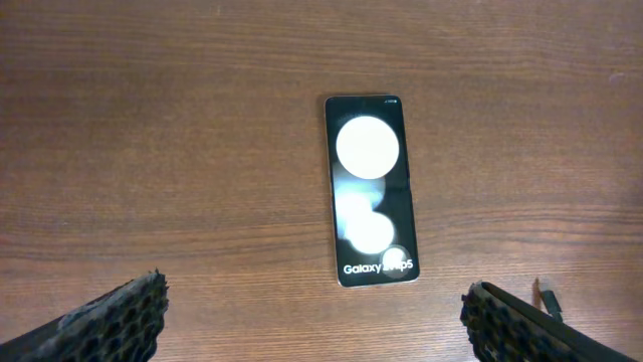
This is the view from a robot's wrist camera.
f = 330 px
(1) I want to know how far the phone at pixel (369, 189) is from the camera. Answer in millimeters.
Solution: It's 282 millimeters away.
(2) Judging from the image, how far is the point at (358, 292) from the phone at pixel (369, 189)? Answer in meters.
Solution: About 0.087 meters, straight-line.
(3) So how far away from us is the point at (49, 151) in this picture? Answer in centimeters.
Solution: Roughly 26.6 centimeters from the viewpoint.
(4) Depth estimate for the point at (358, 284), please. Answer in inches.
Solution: It's roughly 10.6 inches from the lens.
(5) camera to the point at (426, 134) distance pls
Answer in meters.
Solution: The point at (426, 134) sits about 0.301 meters away.
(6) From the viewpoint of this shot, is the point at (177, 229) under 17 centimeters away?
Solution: Nope
